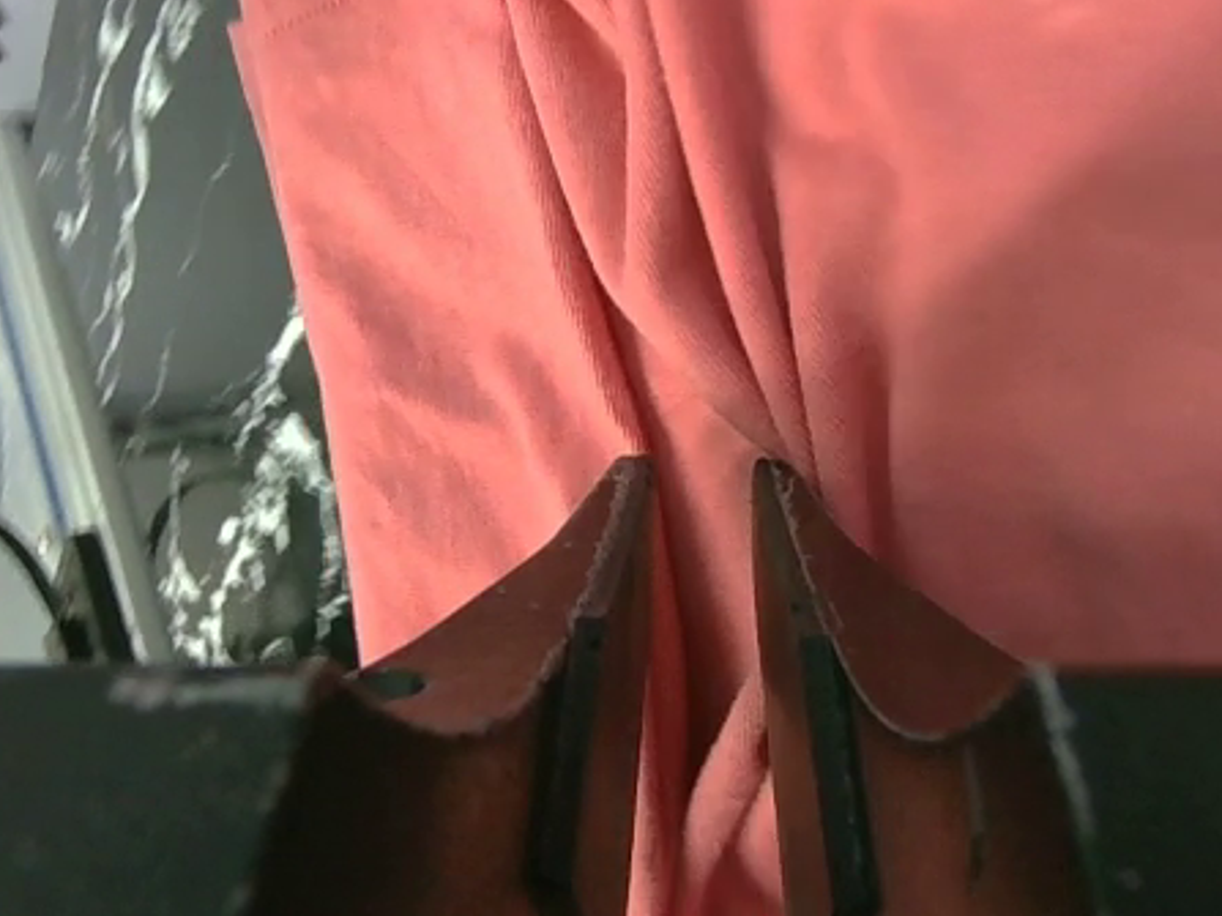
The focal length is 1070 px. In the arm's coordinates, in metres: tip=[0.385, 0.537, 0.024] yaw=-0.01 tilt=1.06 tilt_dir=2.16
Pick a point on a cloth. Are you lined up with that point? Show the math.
Cloth: pixel (1004, 102)
Where the gripper would land if it went straight down: (731, 473)
Gap right in the image: about 0.042 m
Gap up in the image: about 0.047 m
Image right, in the arm's axes = (cos(yaw), sin(yaw)) = (cos(-0.01), sin(-0.01)) = (1.000, -0.010)
Image up, in the arm's axes = (-sin(yaw), cos(yaw)) = (0.010, 1.000)
Move = gap right * image right + gap up * image up = 0.042 * (1.000, -0.010) + 0.047 * (0.010, 1.000) = (0.042, 0.047) m
Target = tip + move = (0.385, 0.537) + (0.042, 0.047) = (0.427, 0.584) m
Distance to move = sqrt(0.042^2 + 0.047^2) = 0.063 m
Lined up (within 0.02 m)? 0.063 >= 0.02, so no
